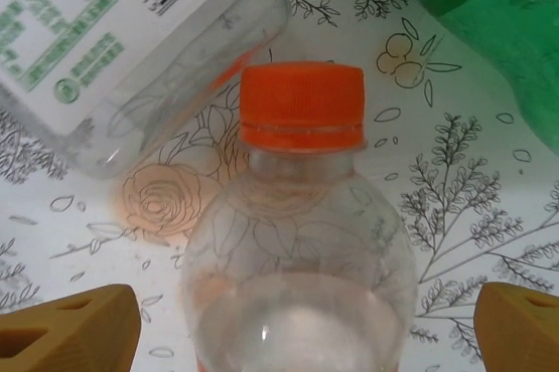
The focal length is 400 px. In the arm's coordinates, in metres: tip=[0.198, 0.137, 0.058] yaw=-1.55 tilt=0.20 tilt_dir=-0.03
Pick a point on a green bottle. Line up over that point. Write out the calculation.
Green bottle: pixel (527, 20)
Where the gripper would land: (305, 223)
Offset right in the image ~ 0.045 m
Offset up in the image ~ 0.063 m
Image right, in the arm's axes = (cos(yaw), sin(yaw)) = (cos(-1.55), sin(-1.55)) = (0.021, -1.000)
Image up, in the arm's axes = (-sin(yaw), cos(yaw)) = (1.000, 0.021)
Move = offset right * image right + offset up * image up = 0.045 * (0.021, -1.000) + 0.063 * (1.000, 0.021) = (0.064, -0.044) m
Goal = tip + move = (0.198, 0.137) + (0.064, -0.044) = (0.262, 0.093) m
Length of the move = sqrt(0.064**2 + (-0.044)**2) = 0.078 m
Lined up to begin with (within 0.02 m)? 0.078 >= 0.02, so no
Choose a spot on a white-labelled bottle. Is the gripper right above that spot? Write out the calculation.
White-labelled bottle: pixel (103, 10)
Where the gripper would land: (305, 223)
Offset right in the image ~ -0.041 m
Offset up in the image ~ 0.066 m
Image right, in the arm's axes = (cos(yaw), sin(yaw)) = (cos(-1.55), sin(-1.55)) = (0.021, -1.000)
Image up, in the arm's axes = (-sin(yaw), cos(yaw)) = (1.000, 0.021)
Move = offset right * image right + offset up * image up = -0.041 * (0.021, -1.000) + 0.066 * (1.000, 0.021) = (0.065, 0.042) m
Goal = tip + move = (0.198, 0.137) + (0.065, 0.042) = (0.263, 0.179) m
Length of the move = sqrt(0.065**2 + 0.042**2) = 0.077 m
Lined up (within 0.02 m)? 0.077 >= 0.02, so no
